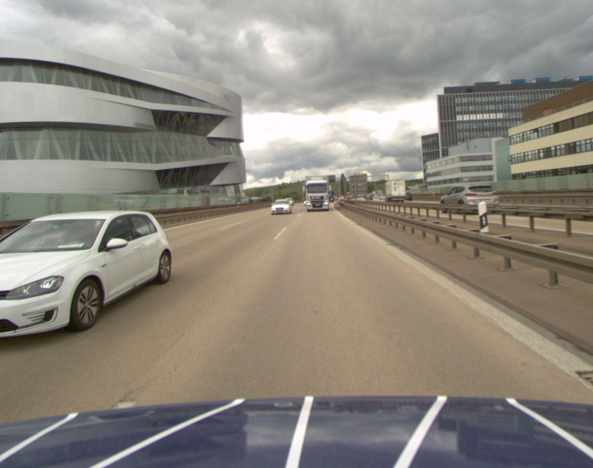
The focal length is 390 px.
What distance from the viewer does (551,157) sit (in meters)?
71.4

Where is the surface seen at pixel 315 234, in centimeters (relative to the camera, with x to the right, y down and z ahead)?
(77, -1, 1545)

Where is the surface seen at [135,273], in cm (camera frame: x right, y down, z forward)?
(-252, 60, 636)

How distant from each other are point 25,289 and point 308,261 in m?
5.98

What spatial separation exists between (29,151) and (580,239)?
8558 centimetres

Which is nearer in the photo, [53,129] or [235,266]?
[235,266]

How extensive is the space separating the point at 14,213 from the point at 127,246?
11.0 metres

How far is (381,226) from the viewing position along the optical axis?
16683 mm

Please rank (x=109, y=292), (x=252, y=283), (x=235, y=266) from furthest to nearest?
(x=235, y=266) > (x=252, y=283) > (x=109, y=292)

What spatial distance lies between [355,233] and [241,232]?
678 centimetres

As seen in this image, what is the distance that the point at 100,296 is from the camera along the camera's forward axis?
5.37 meters

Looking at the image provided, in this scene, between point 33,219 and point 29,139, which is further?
point 29,139

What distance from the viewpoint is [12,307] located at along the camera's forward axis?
4.39 m

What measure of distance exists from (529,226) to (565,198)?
72.4ft

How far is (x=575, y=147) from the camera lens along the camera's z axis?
64.9m

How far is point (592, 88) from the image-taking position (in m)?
63.4

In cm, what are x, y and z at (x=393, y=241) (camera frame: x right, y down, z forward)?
(308, 20, 1233)

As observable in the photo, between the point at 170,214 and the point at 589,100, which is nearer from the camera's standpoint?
the point at 170,214

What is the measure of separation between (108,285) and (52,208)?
44.1 feet

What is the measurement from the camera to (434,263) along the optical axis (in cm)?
826

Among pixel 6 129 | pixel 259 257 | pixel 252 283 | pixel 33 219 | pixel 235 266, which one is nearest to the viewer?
pixel 252 283

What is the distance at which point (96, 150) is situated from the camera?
79478 mm

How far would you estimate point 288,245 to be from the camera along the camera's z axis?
44.8 feet
